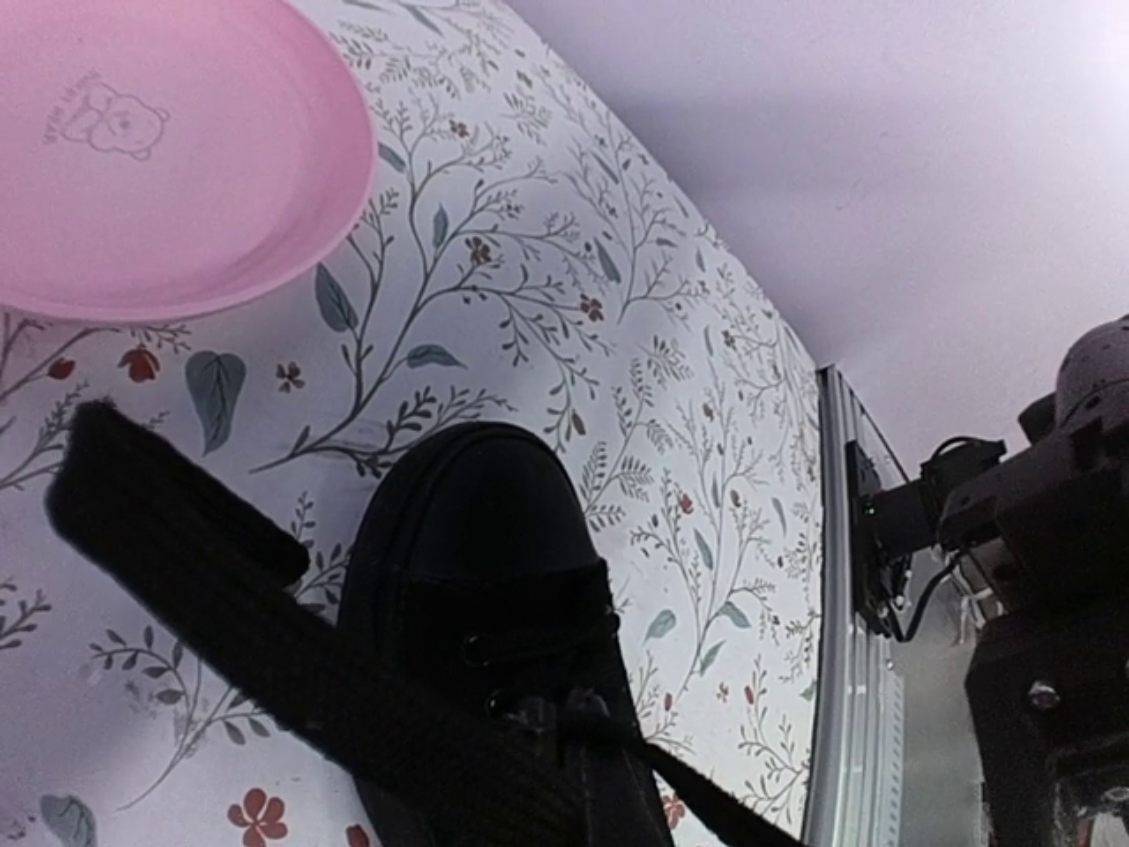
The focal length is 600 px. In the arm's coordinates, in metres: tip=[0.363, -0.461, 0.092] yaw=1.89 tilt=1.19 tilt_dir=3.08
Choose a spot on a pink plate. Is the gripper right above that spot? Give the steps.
Pink plate: at (186, 140)
Spot straight below the gripper: (351, 728)
Error right in the image ≈ -0.114 m
Error up in the image ≈ 0.171 m
Image right, in the arm's axes = (cos(yaw), sin(yaw)) = (cos(1.89), sin(1.89)) = (-0.314, 0.949)
Image up, in the arm's axes = (-sin(yaw), cos(yaw)) = (-0.949, -0.314)
Move = error right × image right + error up × image up = -0.114 × (-0.314, 0.949) + 0.171 × (-0.949, -0.314) = (-0.126, -0.162) m
Target = tip + move = (0.363, -0.461) + (-0.126, -0.162) = (0.237, -0.623) m
Distance to move = √((-0.126)² + (-0.162)²) = 0.205 m
Lined up (within 0.02 m)? 0.205 ≥ 0.02, so no
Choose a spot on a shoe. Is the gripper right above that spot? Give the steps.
Shoe: at (468, 692)
Spot straight below the gripper: (351, 728)
Error right in the image ≈ 0.014 m
Error up in the image ≈ 0.011 m
Image right, in the arm's axes = (cos(yaw), sin(yaw)) = (cos(1.89), sin(1.89)) = (-0.314, 0.949)
Image up, in the arm's axes = (-sin(yaw), cos(yaw)) = (-0.949, -0.314)
Move = error right × image right + error up × image up = 0.014 × (-0.314, 0.949) + 0.011 × (-0.949, -0.314) = (-0.015, 0.010) m
Target = tip + move = (0.363, -0.461) + (-0.015, 0.010) = (0.348, -0.451) m
Distance to move = √((-0.015)² + 0.010²) = 0.018 m
Lined up (within 0.02 m)? 0.018 < 0.02, so yes
